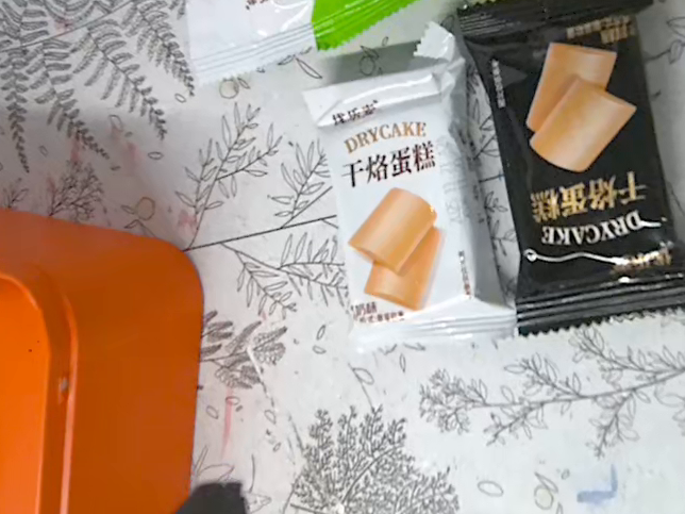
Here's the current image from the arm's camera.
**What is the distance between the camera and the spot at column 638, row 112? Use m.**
0.171

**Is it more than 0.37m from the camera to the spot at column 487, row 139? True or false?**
false

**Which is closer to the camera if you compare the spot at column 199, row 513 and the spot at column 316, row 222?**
spot at column 199, row 513

